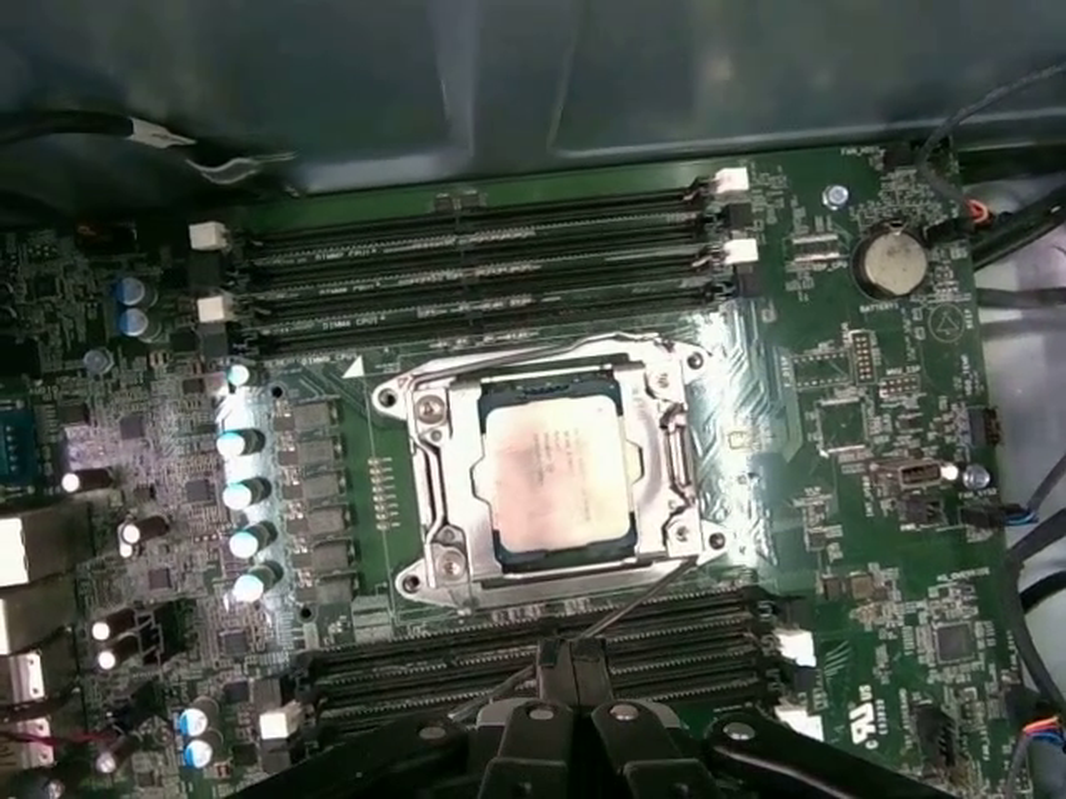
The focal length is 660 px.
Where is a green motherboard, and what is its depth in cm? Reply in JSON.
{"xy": [468, 406], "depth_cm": 19.5}
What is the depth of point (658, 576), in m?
0.204
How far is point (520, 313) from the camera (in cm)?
19.9
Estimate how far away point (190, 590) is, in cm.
19.5
